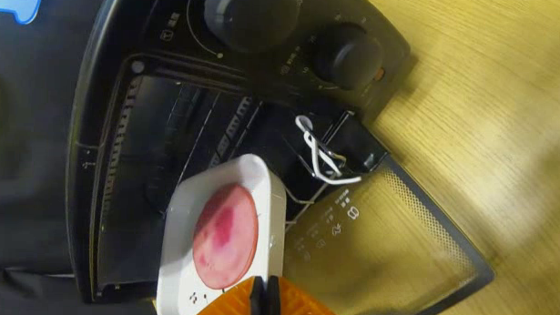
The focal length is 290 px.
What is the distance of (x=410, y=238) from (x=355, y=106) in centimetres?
10.0

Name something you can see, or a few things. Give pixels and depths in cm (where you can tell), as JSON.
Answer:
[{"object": "white square plate", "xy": [267, 225]}, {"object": "black toaster oven", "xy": [195, 54], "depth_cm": 10.6}, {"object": "wooden table", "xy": [549, 98]}]

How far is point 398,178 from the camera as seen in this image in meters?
0.170

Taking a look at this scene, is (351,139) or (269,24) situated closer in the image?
(269,24)

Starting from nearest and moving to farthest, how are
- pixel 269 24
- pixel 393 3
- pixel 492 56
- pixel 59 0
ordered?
1. pixel 269 24
2. pixel 492 56
3. pixel 393 3
4. pixel 59 0

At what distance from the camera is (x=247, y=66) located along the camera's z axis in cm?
12.0

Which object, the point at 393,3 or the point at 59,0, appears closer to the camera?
the point at 393,3

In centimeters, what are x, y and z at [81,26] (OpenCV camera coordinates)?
(-37.6, -28.6, 40.5)

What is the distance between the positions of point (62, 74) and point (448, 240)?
65.8 cm

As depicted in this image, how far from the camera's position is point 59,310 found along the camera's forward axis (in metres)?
0.551

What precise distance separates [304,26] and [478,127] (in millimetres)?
117

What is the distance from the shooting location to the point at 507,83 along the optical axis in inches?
5.03

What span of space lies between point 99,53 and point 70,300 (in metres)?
0.949

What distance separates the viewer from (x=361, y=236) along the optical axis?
18.8cm

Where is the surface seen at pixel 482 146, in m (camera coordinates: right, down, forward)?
(0.116, -0.007, 0.139)

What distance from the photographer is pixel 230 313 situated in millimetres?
102

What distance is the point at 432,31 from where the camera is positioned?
0.544 ft

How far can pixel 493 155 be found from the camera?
0.434 ft
